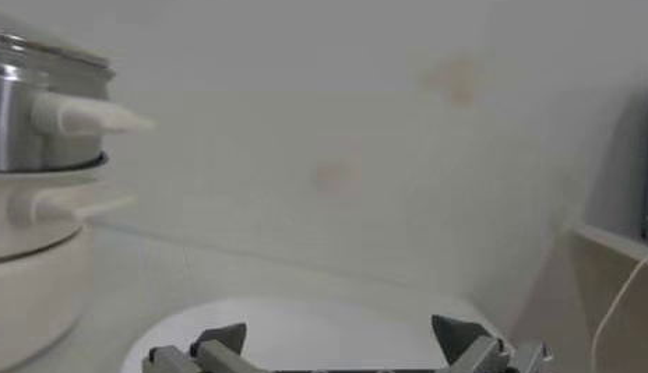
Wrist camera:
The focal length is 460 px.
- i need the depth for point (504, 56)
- Approximately 72.7cm.
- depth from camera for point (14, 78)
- It's roughly 27.3cm from the lens.
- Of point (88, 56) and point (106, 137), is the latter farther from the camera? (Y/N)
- Y
